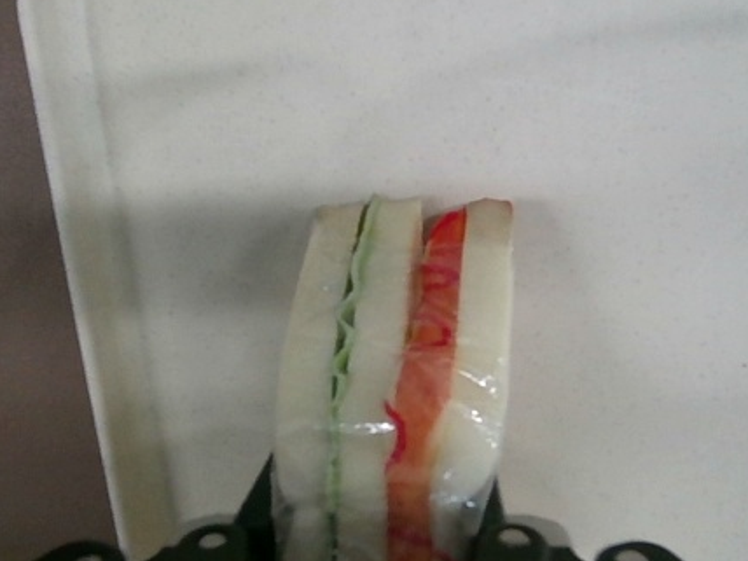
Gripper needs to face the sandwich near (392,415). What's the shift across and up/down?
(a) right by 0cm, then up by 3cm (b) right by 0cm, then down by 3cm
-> (a)
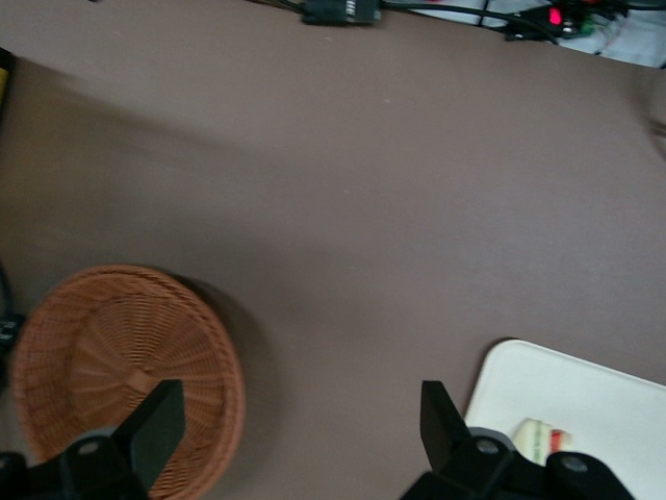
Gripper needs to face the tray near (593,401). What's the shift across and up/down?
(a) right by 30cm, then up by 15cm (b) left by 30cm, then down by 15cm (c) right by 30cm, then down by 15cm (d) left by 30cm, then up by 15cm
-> (c)
